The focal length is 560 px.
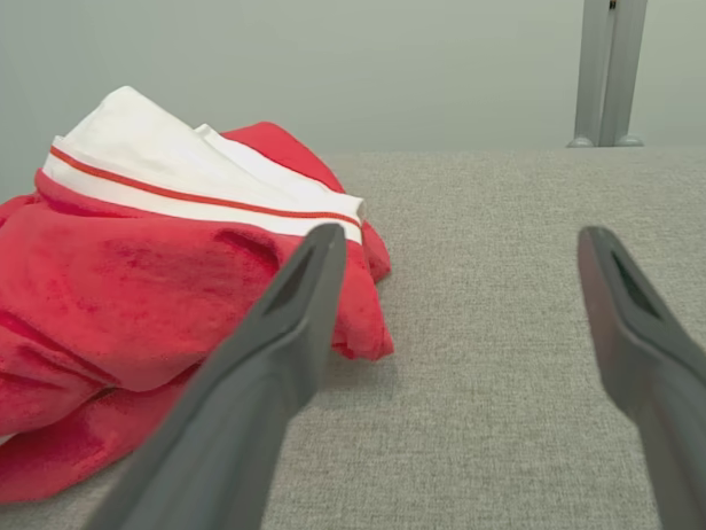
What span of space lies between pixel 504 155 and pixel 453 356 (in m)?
0.224

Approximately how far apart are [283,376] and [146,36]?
29.34 inches

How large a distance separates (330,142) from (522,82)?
0.269 m

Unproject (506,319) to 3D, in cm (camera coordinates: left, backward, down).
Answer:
(-7.3, -26.5, 2.6)

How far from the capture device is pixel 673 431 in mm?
65

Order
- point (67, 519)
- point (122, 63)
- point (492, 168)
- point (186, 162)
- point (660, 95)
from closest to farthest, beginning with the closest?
point (67, 519)
point (186, 162)
point (492, 168)
point (660, 95)
point (122, 63)

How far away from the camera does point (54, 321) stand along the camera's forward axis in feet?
0.688

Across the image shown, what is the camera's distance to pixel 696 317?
0.801ft

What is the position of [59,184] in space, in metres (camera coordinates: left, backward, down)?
(0.128, -0.263, -0.036)

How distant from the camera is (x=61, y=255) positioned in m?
0.223

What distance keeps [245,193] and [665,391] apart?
0.694 ft

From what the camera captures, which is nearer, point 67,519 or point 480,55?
point 67,519

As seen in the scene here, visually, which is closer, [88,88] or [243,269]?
[243,269]

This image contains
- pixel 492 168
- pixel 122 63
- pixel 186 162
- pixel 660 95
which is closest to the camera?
pixel 186 162

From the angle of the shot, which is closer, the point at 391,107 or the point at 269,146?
the point at 269,146

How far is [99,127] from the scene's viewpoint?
0.266 m

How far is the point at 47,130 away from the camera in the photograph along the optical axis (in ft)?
2.660

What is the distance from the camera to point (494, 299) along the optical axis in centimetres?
27.7

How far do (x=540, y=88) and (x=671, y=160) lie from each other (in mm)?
338

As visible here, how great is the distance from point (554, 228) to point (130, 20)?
61.8 cm

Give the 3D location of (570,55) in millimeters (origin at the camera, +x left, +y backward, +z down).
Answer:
(-270, -650, -262)

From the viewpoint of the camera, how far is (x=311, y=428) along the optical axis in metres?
0.238

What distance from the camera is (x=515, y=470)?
20.7 centimetres
